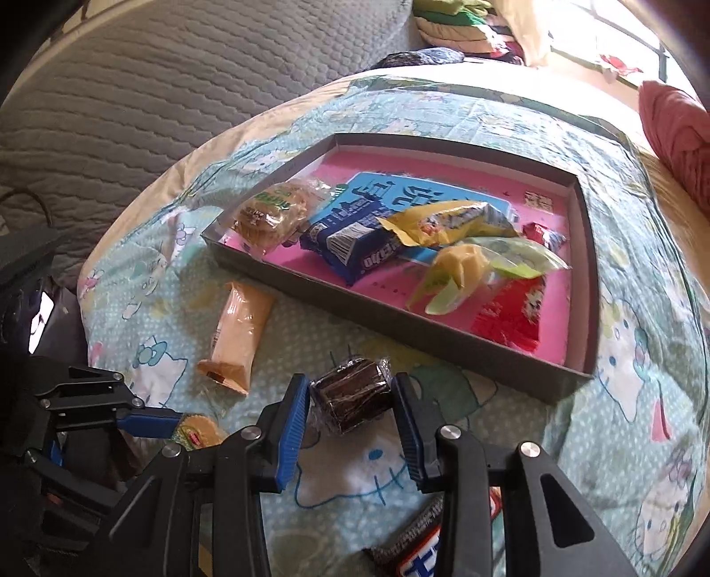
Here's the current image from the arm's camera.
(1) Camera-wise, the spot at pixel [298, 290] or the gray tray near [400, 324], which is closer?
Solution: the gray tray near [400, 324]
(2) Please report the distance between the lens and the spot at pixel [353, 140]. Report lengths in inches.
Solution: 11.8 inches
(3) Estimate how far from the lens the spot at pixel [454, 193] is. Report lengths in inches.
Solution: 8.9 inches
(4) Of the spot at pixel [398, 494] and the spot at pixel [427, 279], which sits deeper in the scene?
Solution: the spot at pixel [427, 279]
